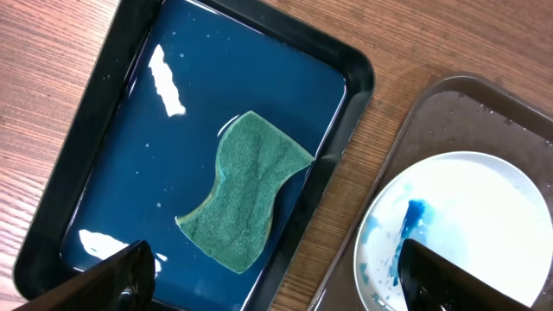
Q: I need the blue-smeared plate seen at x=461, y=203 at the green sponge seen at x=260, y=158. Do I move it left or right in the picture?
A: left
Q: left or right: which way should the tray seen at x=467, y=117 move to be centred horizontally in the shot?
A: left
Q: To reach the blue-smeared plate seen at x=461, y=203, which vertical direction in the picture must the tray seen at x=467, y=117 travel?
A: down
